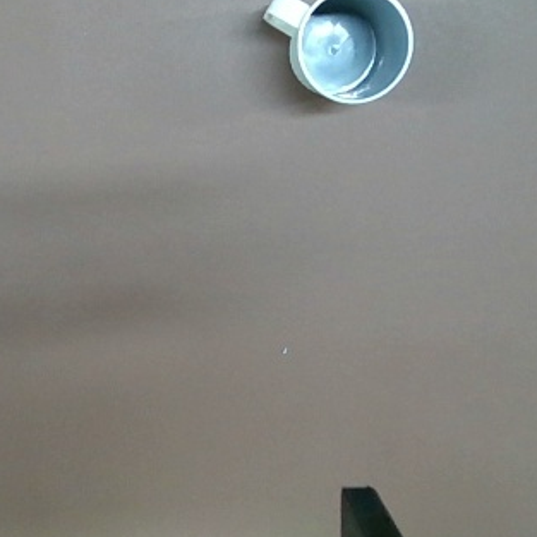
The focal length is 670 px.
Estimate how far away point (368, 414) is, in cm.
64.8
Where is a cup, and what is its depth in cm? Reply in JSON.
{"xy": [350, 54], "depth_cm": 55.6}
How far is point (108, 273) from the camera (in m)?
0.622
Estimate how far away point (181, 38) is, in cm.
56.4
